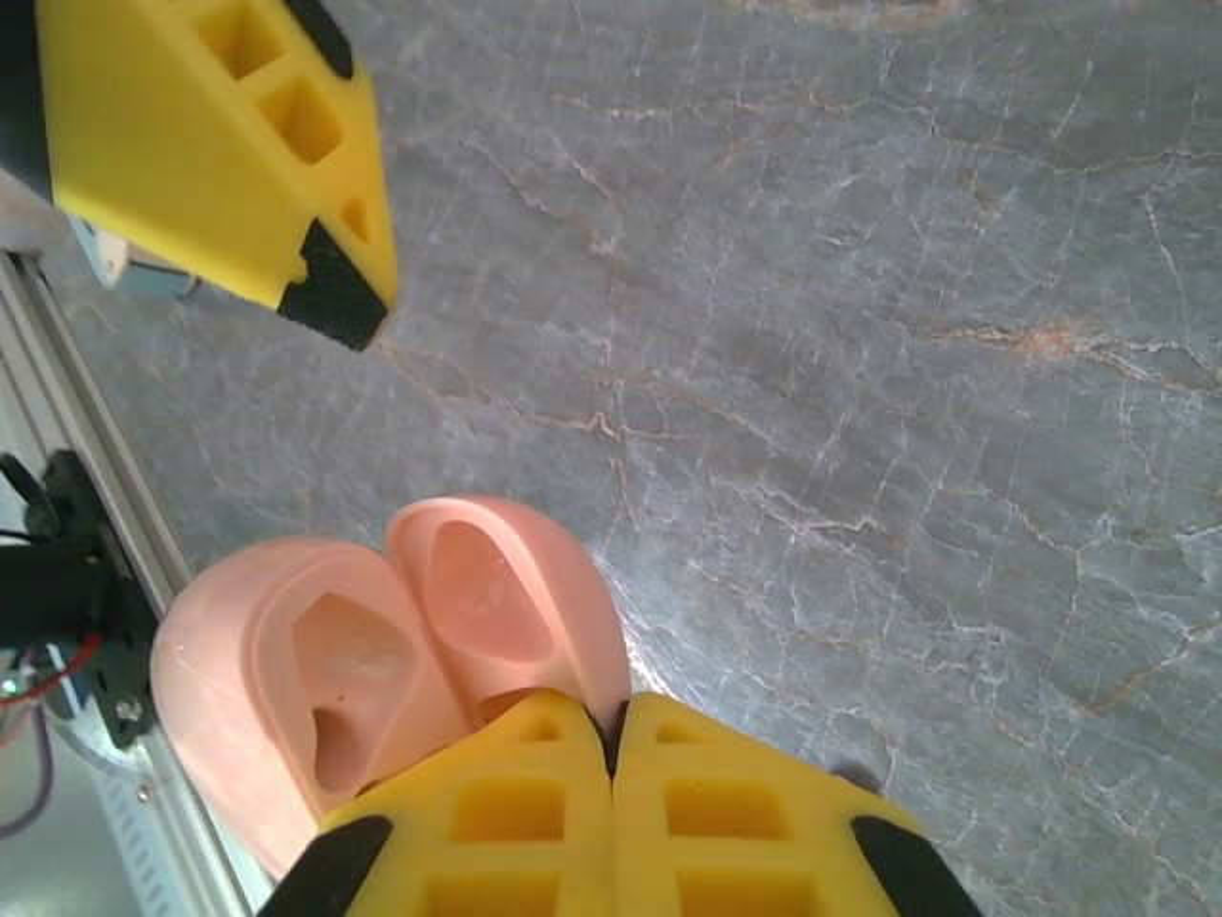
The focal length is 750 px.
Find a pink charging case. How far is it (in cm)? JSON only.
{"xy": [319, 663], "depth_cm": 7.8}
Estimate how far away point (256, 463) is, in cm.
39.7
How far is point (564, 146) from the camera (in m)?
0.302
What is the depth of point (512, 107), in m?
0.317
